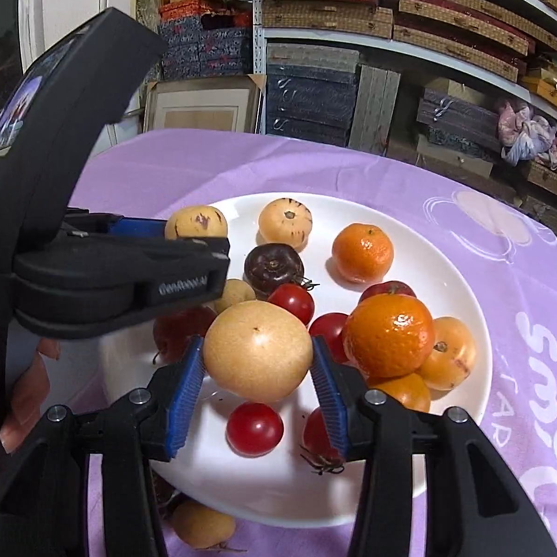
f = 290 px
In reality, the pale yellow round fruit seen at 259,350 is 4 centimeters wide.
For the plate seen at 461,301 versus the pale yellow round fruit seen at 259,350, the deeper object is the plate.
